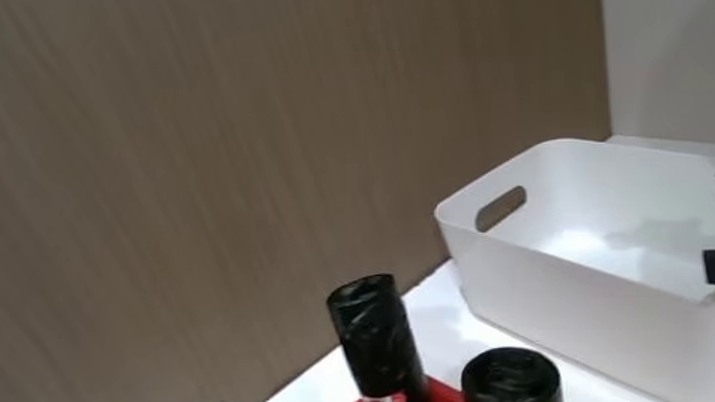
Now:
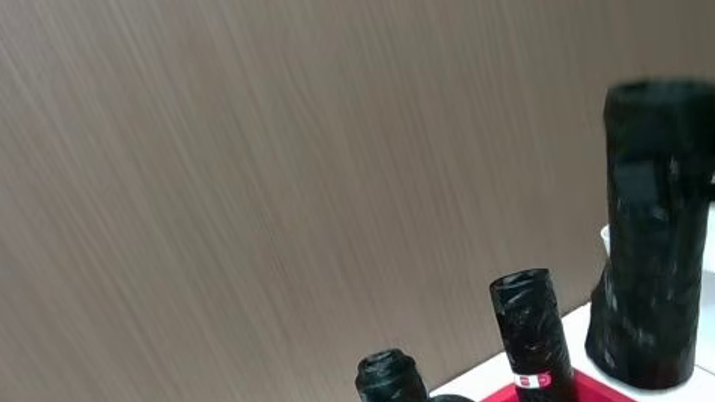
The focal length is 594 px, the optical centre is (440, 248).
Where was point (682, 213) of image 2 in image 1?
moved
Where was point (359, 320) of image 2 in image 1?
[163, 340]
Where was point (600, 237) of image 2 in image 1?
[428, 212]
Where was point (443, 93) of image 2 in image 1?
[245, 59]
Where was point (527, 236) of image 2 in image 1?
[354, 218]
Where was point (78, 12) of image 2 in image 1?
out of view
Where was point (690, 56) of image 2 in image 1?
[507, 17]
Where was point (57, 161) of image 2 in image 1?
out of view
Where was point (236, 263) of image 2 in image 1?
out of view
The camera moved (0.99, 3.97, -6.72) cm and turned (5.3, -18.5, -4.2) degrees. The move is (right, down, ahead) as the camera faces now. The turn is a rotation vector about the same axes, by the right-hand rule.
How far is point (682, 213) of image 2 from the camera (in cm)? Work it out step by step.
In image 1: it moved, so can't triangulate
Depth ≈ 25.1 cm
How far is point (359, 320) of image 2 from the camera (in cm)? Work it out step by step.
In image 1: (163, 340)
Lens distortion: small
Corrected for the turn = (163, 340) rotated by (-5.3, 18.5, 4.2) degrees = (362, 374)
Disparity in y = 374 - 320 = 54 px
Pixels from centre = 374 - 248 = 126 px
Depth = (focal length × move down - pixels from centre × move ahead) / disparity = (594 × 3.97 - 126 × (-6.72)) / 54 = (2358.18 - (-846.72)) / 54 = 3204.9 / 54 = 59.4 cm
